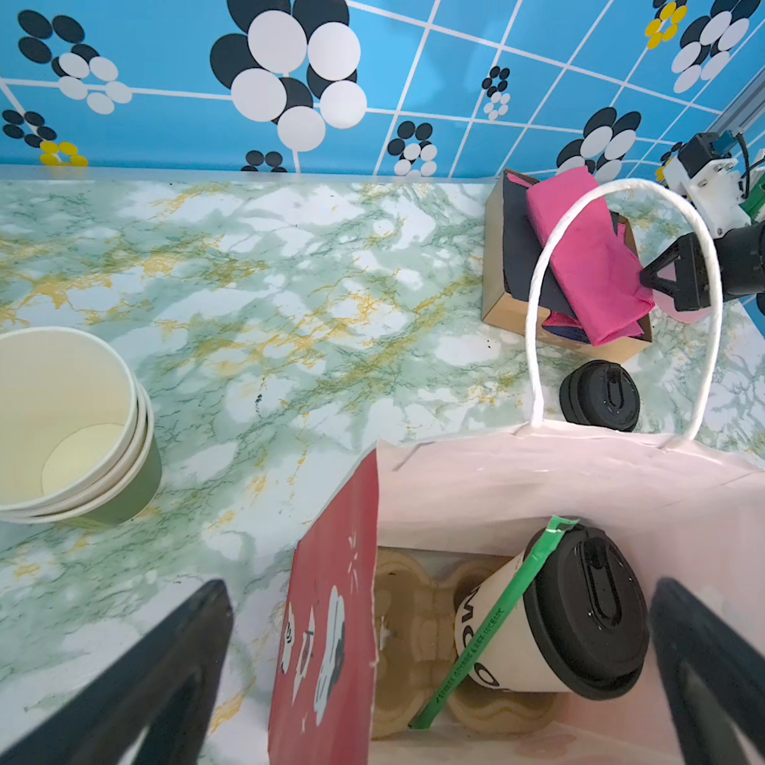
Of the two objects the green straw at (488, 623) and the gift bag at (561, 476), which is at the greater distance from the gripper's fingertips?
the green straw
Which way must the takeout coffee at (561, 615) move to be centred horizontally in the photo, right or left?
left
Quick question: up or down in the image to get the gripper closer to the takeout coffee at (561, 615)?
down
